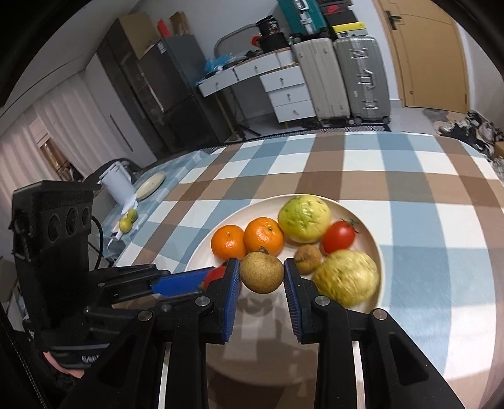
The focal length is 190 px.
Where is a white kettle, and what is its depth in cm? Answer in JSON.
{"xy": [116, 182], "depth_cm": 84.8}
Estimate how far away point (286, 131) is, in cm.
168.1
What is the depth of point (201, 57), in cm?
159.0
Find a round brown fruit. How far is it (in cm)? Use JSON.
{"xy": [261, 273], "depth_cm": 11.2}
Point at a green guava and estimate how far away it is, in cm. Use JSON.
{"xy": [304, 218], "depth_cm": 17.8}
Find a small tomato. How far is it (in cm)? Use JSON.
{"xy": [339, 236], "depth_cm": 16.5}
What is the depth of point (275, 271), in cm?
11.4
